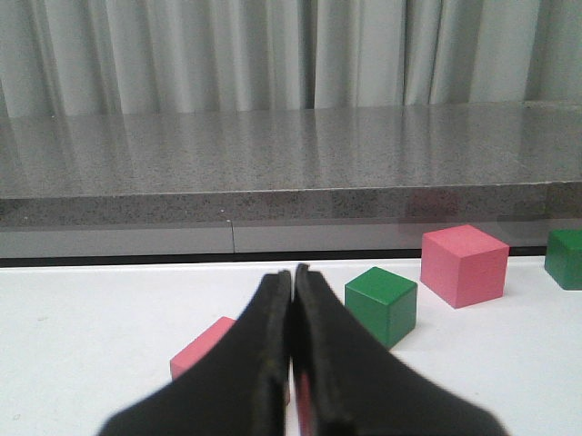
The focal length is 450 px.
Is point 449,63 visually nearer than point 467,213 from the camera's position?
No

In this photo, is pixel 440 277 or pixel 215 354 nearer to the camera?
pixel 215 354

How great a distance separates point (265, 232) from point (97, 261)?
221 mm

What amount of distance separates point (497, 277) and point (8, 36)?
3.705 ft

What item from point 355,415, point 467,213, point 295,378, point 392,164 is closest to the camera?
point 355,415

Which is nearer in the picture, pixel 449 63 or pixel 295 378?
pixel 295 378

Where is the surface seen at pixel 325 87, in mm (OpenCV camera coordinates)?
(80, -266, 1063)

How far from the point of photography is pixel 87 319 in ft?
1.533

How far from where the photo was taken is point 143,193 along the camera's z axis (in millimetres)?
540

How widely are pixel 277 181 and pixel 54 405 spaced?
1.073ft

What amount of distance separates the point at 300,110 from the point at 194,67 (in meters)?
0.273

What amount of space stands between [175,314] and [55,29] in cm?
86.1

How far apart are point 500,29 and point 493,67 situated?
0.266ft

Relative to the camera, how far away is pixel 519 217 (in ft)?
1.729

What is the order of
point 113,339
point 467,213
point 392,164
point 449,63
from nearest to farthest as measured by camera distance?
1. point 113,339
2. point 467,213
3. point 392,164
4. point 449,63

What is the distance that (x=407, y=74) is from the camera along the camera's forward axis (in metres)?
1.050

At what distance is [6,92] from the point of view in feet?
3.501

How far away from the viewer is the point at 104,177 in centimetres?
60.9

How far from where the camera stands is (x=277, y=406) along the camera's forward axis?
0.062 meters

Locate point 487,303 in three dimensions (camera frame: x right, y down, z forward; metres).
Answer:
(0.201, 0.107, 0.462)

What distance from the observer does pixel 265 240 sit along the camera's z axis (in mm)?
566

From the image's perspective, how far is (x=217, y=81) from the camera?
1.102 meters

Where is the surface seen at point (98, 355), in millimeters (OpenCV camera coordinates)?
(-176, 143, 414)
